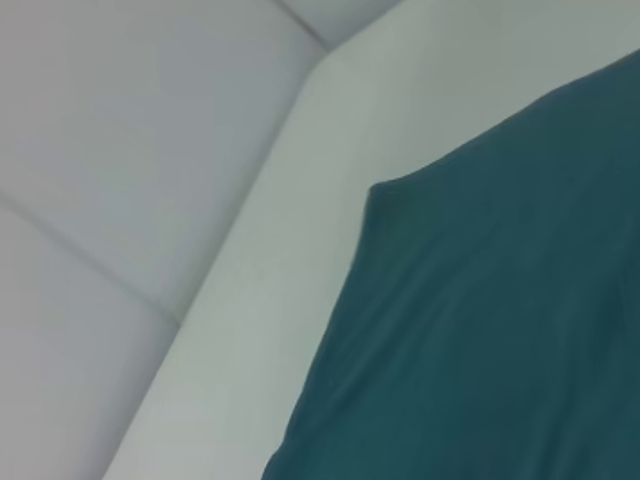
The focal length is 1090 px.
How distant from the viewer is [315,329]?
0.786 metres

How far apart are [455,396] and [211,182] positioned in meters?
0.580

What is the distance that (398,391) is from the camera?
632 mm

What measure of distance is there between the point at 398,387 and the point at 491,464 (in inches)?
4.93

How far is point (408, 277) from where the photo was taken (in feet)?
2.348

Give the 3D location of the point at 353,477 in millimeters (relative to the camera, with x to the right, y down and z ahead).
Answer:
(19, 134, 610)

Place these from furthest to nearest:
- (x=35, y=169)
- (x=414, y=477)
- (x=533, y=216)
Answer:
1. (x=35, y=169)
2. (x=533, y=216)
3. (x=414, y=477)

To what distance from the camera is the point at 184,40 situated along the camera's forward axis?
114.1cm

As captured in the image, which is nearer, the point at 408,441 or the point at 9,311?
the point at 408,441

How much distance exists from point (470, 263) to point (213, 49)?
1.884 ft

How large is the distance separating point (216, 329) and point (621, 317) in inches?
19.63

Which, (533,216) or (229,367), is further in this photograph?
(229,367)

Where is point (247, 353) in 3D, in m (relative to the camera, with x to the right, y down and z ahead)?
(-0.058, 0.090, 0.861)

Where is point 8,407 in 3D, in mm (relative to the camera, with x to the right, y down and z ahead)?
(-259, 140, 927)

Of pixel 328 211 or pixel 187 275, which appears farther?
pixel 187 275

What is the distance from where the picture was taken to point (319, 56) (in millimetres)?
1238

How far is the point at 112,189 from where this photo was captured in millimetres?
1047

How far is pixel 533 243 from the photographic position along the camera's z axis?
62.1cm

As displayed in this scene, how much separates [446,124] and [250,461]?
298mm

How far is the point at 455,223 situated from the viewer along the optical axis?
71.5 cm

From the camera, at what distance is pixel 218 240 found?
109.8cm

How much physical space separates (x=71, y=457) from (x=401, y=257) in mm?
377

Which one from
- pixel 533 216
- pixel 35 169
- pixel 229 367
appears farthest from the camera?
pixel 35 169
